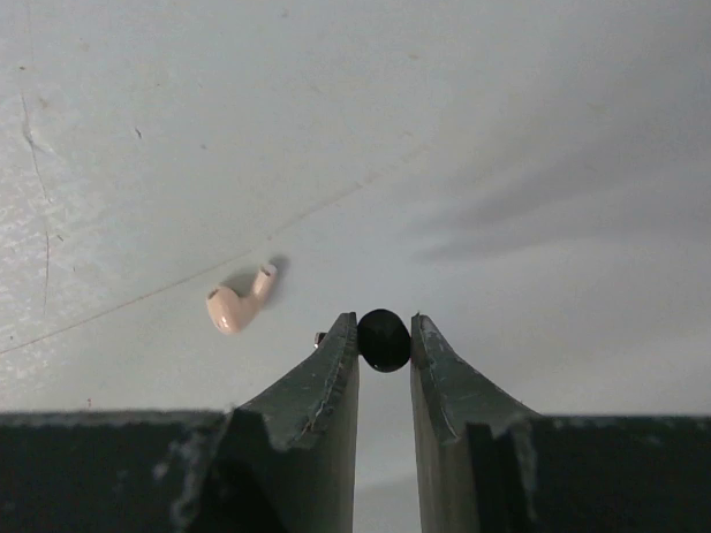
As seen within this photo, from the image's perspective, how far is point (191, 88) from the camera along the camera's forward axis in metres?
0.144

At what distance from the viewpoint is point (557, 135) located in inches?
5.81

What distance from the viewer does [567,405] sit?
0.742 ft

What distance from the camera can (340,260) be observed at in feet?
0.588

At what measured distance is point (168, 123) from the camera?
0.150m

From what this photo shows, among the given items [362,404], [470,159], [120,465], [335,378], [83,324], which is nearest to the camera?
[120,465]

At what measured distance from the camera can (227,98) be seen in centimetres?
14.5

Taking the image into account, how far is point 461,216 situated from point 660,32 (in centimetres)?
7.7

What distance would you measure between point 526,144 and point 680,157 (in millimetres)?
51

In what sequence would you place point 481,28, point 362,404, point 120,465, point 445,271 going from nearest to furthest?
point 120,465 < point 481,28 < point 445,271 < point 362,404

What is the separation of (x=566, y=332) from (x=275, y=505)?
0.178 metres

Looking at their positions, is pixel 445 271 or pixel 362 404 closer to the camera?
pixel 445 271

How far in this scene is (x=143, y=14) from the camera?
0.132 m

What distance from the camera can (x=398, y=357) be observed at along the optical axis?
13.9 centimetres

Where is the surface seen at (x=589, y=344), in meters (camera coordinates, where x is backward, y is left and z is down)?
(-0.201, -0.098, 0.033)

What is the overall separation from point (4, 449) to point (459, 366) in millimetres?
79

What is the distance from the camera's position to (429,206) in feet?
0.539

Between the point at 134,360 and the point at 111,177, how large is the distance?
8.7 centimetres

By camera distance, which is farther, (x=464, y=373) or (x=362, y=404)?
(x=362, y=404)

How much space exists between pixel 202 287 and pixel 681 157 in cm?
17.0

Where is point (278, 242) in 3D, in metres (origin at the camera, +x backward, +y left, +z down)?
(-0.175, 0.026, -0.008)

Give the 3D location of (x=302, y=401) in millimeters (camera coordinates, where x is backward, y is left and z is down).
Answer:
(-82, 9, 22)
